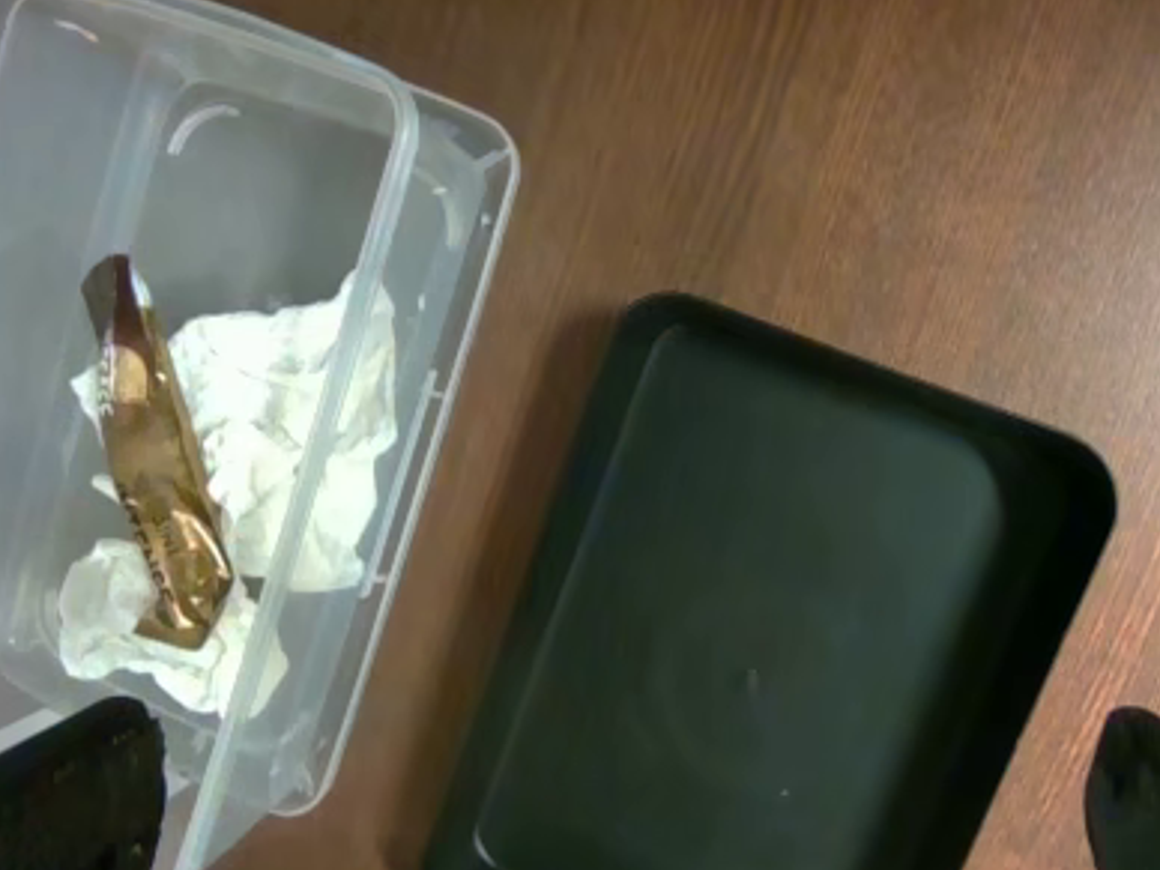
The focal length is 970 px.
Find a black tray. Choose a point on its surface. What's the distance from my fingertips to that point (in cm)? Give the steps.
Where the fingertips would meet: at (617, 754), depth ≈ 9.5 cm
Black tray: at (823, 539), depth ≈ 38.3 cm
Forward = object depth - fingertip depth = 38.3 - 9.5 = 28.8 cm
Right of the fingertips ≈ 8.1 cm
Down from the fingertips ≈ 2.1 cm
Straight-line distance = sqrt(forward^2 + right^2 + down^2) = sqrt(28.8^2 + 8.1^2 + 2.1^2) = 30.0 cm
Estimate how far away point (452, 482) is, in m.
0.422
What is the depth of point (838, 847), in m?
0.387
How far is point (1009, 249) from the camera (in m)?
0.369
